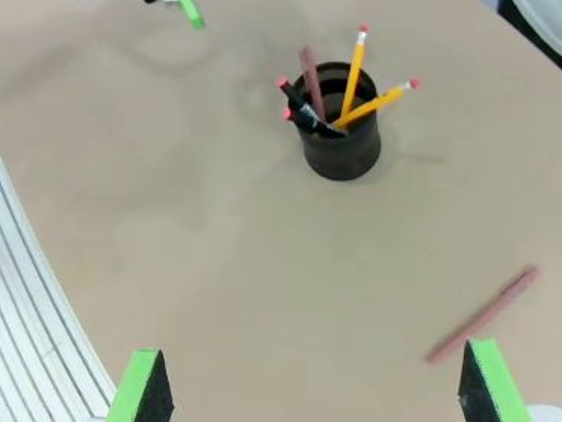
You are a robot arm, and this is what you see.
<question>Find a pen. Give the pixel, then the depth in inches.</question>
<answer>(484, 313), 19.3 inches</answer>
<question>what is distance between the holder located at (340, 136) and the point at (242, 295)
Give it in inches.</question>
<answer>7.4</answer>
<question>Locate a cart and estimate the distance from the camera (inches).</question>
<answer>No cart visible</answer>
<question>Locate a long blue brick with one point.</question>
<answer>Not in the image</answer>
